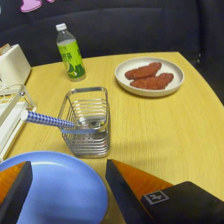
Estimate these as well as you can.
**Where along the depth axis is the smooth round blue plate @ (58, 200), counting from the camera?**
About 17.9 cm from the camera.

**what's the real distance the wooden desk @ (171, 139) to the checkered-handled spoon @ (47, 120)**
My estimate is 22.3 cm.

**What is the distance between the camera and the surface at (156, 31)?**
59.9 cm.

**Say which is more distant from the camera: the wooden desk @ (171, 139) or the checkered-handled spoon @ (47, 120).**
The wooden desk is the more distant one.

